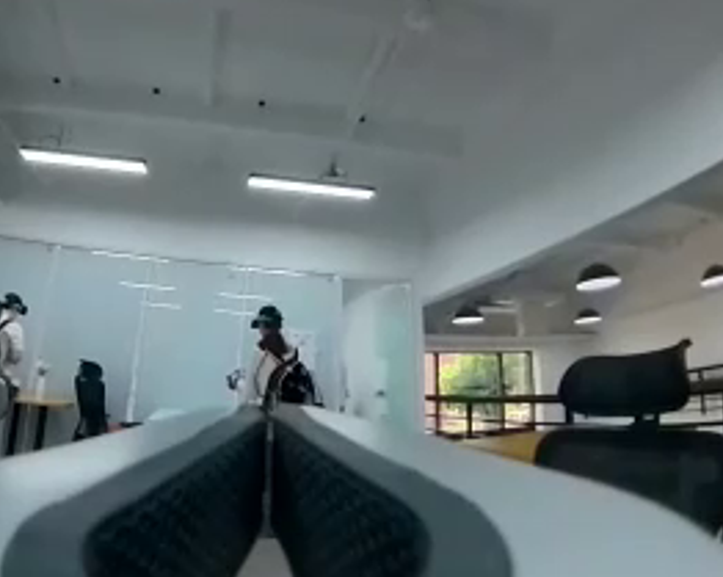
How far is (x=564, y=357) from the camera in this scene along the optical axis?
5.964 metres

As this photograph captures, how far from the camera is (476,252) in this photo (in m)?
4.327

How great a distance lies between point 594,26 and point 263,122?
3094mm

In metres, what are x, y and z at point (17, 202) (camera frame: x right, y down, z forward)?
(-4.031, -0.867, 3.799)

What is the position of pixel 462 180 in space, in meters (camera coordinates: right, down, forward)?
(1.148, -1.163, 4.589)

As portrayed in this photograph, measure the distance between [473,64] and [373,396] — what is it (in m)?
4.074

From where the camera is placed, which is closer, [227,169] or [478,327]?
[227,169]

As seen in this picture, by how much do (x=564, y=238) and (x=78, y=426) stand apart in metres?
4.570

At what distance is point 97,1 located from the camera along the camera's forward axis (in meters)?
2.338

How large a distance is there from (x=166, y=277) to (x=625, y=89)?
14.971ft

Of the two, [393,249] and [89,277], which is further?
[393,249]

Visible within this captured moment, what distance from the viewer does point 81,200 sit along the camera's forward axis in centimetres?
410.6

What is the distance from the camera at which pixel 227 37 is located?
2937 millimetres

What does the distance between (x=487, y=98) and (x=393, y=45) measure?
49.71 inches

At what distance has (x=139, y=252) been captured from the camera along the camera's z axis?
13.925 ft

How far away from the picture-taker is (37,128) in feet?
11.727

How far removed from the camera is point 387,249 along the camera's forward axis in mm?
5309

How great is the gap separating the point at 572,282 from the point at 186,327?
4.926 metres

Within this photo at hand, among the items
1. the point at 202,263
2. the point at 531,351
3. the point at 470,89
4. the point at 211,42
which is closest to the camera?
the point at 211,42

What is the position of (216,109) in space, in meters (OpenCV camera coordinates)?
(-1.431, -1.798, 3.746)

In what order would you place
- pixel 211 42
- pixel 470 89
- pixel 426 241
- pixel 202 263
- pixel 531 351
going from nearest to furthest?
pixel 211 42
pixel 470 89
pixel 202 263
pixel 426 241
pixel 531 351

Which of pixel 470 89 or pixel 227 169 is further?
pixel 227 169

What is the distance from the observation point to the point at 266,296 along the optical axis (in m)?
4.669
